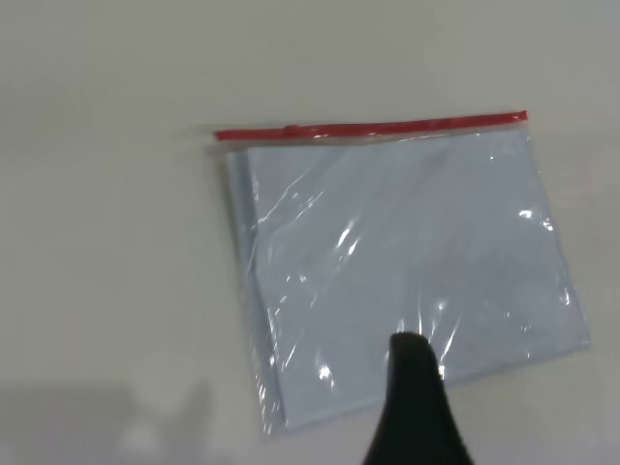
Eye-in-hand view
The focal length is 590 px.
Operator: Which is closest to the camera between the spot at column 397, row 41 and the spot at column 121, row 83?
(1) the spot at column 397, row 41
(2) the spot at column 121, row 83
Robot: 2
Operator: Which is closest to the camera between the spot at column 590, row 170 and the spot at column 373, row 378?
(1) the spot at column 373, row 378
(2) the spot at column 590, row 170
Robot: 1
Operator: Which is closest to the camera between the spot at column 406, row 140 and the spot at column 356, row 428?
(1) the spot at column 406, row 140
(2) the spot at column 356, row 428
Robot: 2
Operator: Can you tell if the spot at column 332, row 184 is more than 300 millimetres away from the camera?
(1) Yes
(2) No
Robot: 1
